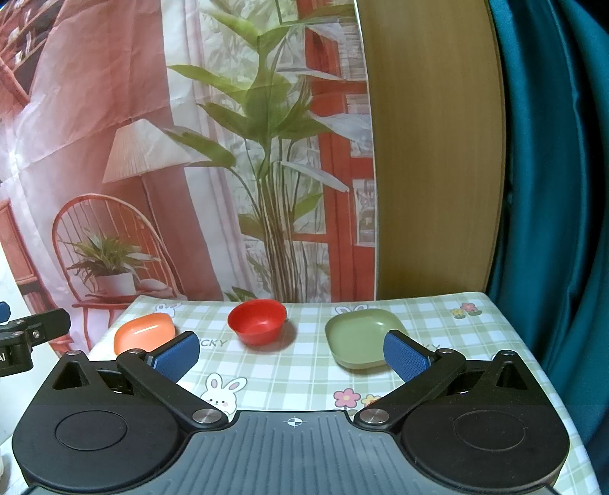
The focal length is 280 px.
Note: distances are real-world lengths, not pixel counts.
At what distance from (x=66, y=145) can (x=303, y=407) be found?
81.1 cm

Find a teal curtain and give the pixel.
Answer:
(552,171)

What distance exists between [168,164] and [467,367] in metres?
0.64

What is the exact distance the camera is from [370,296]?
68.4cm

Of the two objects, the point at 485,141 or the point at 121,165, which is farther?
the point at 121,165

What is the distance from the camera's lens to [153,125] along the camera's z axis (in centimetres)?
50.9

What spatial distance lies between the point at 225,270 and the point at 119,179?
0.36 m

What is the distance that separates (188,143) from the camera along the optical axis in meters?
0.54

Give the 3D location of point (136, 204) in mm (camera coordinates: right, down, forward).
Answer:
(-378, -149, 611)

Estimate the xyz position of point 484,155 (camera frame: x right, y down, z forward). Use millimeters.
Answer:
(430, -244, 490)

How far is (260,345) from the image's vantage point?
549 millimetres

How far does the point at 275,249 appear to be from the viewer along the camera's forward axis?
665 millimetres

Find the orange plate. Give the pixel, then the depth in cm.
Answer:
(144, 332), 59.3 cm

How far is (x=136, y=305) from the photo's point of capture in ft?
2.40

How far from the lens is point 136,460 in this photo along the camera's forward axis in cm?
3.8

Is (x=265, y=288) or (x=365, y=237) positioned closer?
(x=365, y=237)

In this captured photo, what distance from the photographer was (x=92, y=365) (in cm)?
7.2

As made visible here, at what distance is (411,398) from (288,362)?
469 mm

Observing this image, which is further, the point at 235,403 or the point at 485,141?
the point at 485,141
